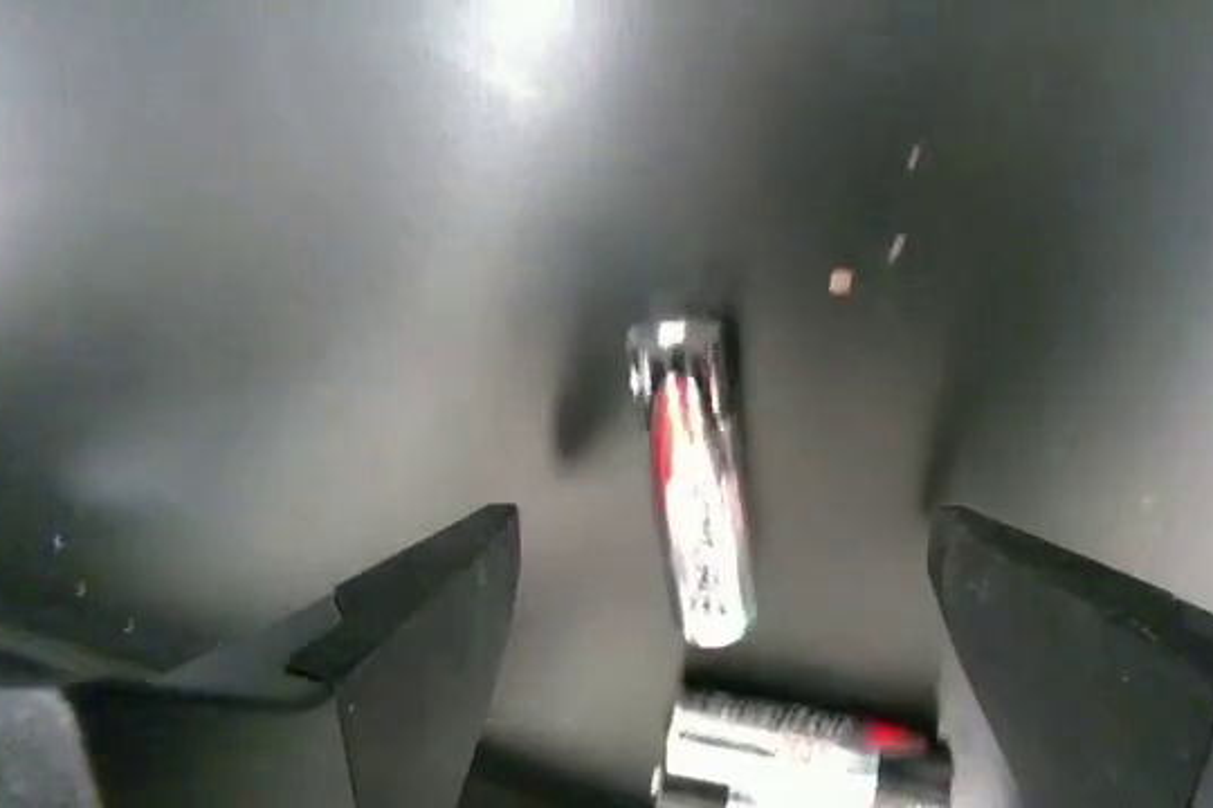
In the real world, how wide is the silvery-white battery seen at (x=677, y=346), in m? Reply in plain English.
To grasp the silvery-white battery seen at (x=677, y=346), the gripper must open about 0.014 meters.

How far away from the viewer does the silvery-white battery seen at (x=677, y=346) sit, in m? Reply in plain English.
The camera's distance to the silvery-white battery seen at (x=677, y=346) comes out to 0.109 meters.

